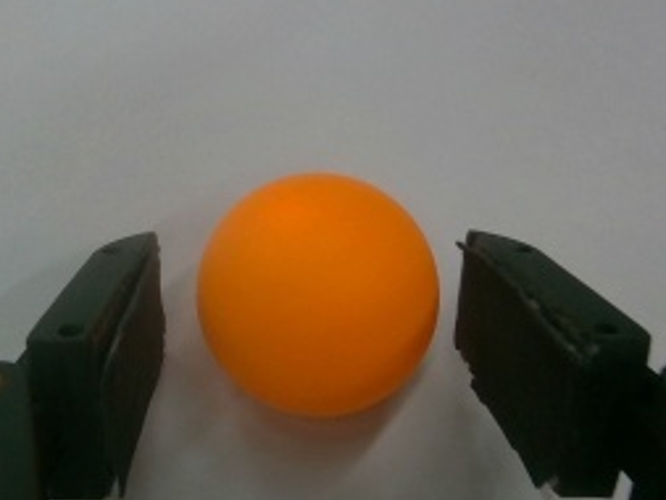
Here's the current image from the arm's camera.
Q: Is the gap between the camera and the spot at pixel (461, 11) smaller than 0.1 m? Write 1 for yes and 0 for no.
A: 0
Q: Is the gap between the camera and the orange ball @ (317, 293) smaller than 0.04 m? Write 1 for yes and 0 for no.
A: 0
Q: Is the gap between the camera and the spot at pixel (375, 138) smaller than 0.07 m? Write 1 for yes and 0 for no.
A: 0
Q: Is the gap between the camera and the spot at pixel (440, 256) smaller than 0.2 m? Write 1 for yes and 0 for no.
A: 1
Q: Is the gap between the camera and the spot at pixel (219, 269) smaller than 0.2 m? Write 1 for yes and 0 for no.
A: 1
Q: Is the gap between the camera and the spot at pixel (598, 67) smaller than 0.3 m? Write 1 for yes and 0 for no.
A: 1
